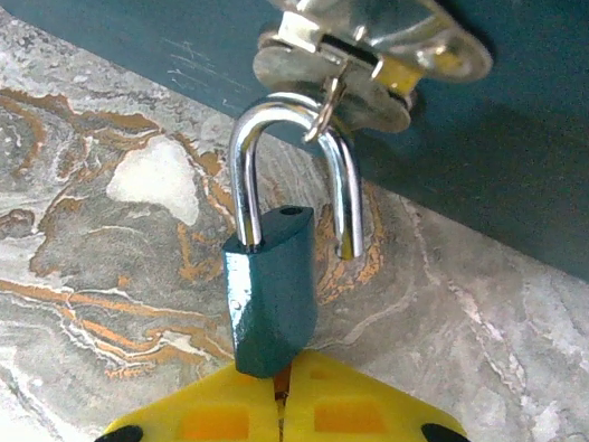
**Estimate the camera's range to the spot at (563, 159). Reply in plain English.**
Measured from the camera, the spot at (563, 159) is 6.1 cm away.

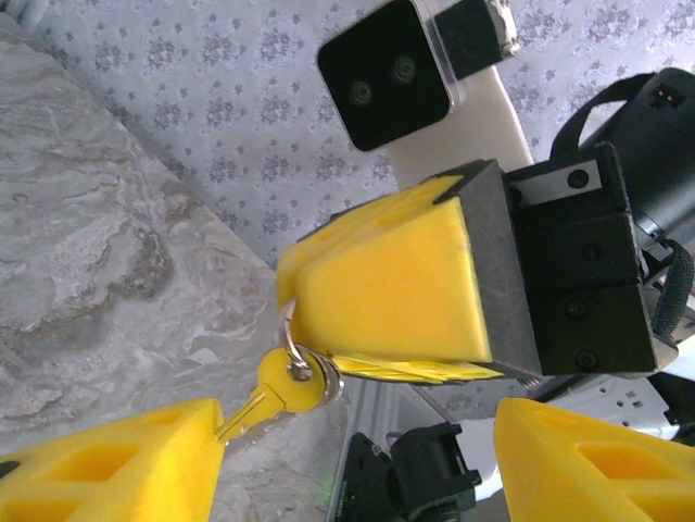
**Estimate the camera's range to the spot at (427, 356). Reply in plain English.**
Measured from the camera, the spot at (427, 356) is 8.3 cm away.

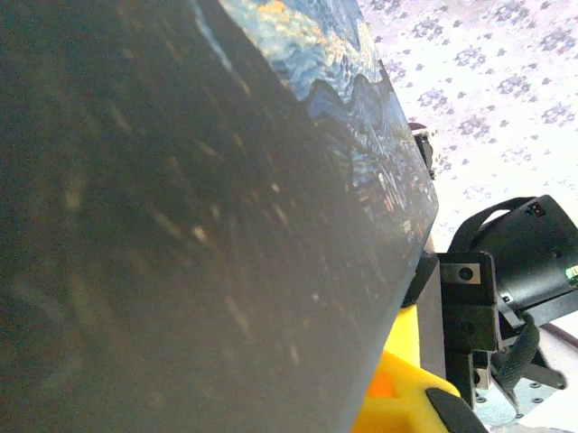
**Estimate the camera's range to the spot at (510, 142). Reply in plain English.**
Measured from the camera, the spot at (510, 142) is 60.7 cm away.

